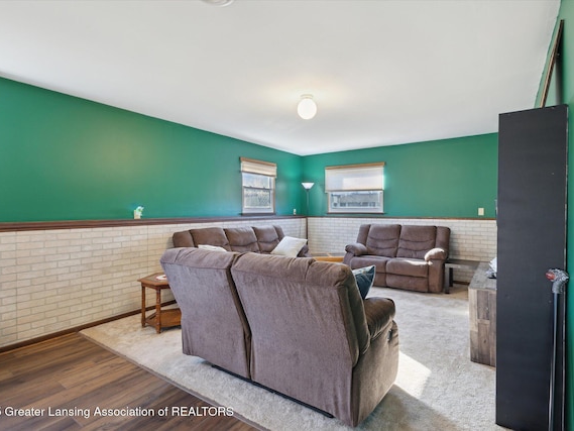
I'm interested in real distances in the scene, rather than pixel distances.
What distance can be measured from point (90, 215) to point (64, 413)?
2.26m

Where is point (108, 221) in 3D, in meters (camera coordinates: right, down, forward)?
(-2.13, 0.07, 3.75)

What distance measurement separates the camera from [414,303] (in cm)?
429

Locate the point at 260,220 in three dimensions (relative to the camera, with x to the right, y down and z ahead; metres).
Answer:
(-0.50, 0.10, 5.98)

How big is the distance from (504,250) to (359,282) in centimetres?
86

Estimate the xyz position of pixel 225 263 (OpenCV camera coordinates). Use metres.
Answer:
(-0.41, 0.32, 2.07)

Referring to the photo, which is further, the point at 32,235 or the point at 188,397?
the point at 32,235

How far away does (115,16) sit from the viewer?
209 cm

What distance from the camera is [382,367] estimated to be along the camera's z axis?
2006 mm

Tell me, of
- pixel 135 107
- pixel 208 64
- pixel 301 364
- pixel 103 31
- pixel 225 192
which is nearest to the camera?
pixel 301 364

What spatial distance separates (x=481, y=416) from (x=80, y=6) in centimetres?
363

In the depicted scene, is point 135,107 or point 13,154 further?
point 135,107

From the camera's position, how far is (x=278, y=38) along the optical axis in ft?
7.57

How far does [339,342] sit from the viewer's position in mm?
1700

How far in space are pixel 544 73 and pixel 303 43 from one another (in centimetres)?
226

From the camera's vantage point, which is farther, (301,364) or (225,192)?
(225,192)

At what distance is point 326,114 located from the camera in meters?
4.19

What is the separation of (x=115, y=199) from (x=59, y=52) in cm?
179

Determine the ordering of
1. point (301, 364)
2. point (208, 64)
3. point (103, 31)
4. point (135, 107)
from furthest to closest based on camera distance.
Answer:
point (135, 107), point (208, 64), point (103, 31), point (301, 364)

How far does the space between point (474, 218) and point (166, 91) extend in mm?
5175

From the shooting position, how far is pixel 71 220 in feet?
11.6

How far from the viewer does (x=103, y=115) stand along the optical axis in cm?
385

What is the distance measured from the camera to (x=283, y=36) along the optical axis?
2.28 m
